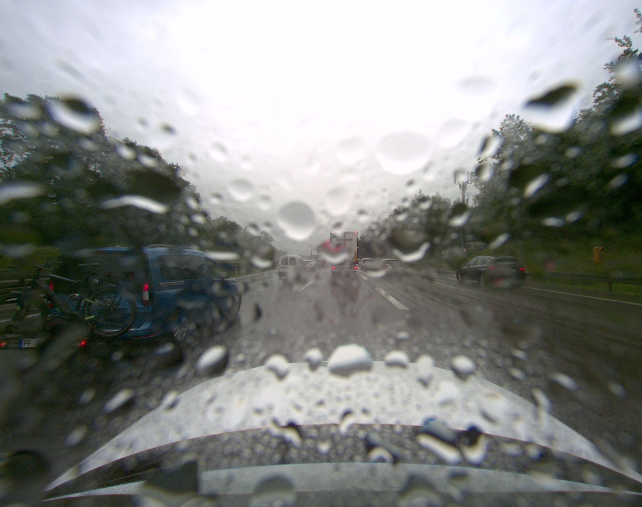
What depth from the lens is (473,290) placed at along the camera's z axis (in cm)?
1204

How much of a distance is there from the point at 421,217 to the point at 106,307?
201 ft

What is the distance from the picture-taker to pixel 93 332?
3917mm

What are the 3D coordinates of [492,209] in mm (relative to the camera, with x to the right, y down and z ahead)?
(23968, -6105, 36778)

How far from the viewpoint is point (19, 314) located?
3832 mm

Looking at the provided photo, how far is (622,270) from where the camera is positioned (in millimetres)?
13453

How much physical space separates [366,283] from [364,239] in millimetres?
3956

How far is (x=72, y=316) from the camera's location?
150 inches

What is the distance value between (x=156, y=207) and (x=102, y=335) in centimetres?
6648

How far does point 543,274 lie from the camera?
15.1m

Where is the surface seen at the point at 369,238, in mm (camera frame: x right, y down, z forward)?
(4536, -1364, 24660)

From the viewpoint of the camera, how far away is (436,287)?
1358 centimetres

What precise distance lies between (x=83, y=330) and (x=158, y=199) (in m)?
64.9

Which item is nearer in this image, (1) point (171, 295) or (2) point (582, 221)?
(1) point (171, 295)

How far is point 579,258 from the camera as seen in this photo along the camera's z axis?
16540mm

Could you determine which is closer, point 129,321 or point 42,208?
point 129,321

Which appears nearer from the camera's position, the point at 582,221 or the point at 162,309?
the point at 162,309

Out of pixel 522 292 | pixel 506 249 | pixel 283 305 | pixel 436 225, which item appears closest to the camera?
pixel 522 292

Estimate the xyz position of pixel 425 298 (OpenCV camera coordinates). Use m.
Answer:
(3.92, 1.64, 9.94)

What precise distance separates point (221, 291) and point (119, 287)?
309 cm

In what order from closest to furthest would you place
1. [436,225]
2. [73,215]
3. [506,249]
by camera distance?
1. [506,249]
2. [73,215]
3. [436,225]

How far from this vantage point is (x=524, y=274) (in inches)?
453

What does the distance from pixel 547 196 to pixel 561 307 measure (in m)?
21.5
